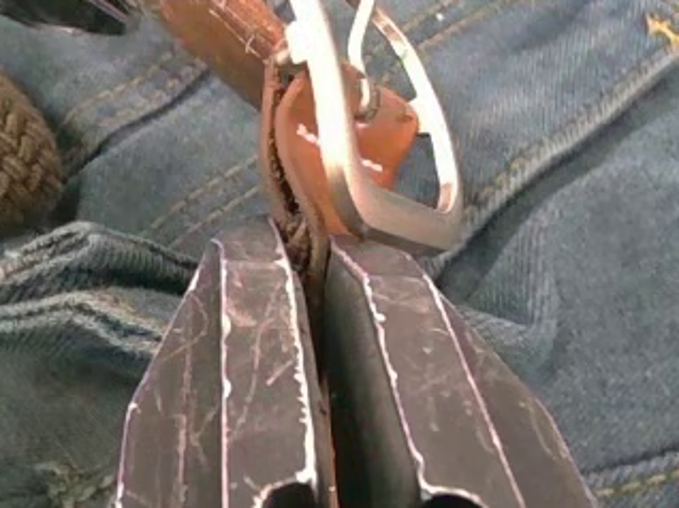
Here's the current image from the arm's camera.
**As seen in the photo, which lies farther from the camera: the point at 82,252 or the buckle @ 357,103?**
The point at 82,252

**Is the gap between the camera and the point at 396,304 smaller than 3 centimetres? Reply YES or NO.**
NO

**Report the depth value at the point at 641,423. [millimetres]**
145 millimetres

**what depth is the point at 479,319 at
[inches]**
5.9 inches

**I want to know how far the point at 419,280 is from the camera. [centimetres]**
8.5 centimetres

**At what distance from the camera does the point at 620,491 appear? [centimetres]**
14.1 centimetres

